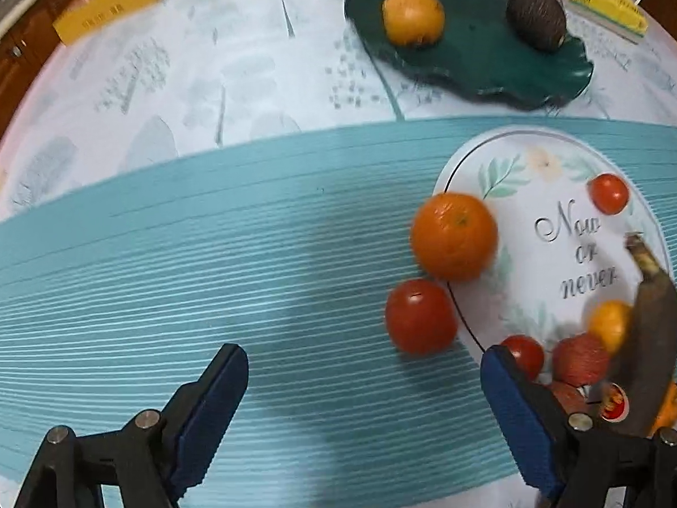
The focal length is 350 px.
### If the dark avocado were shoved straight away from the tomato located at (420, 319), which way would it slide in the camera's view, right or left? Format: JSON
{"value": "right"}

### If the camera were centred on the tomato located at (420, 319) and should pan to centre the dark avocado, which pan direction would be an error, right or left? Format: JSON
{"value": "left"}

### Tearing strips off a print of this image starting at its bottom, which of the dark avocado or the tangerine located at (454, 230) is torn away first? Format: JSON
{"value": "the tangerine"}

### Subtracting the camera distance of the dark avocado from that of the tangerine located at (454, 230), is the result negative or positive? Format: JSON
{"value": "negative"}

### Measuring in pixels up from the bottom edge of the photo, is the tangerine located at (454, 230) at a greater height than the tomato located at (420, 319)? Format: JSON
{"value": "yes"}

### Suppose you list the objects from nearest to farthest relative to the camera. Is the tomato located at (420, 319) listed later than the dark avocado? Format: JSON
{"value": "no"}

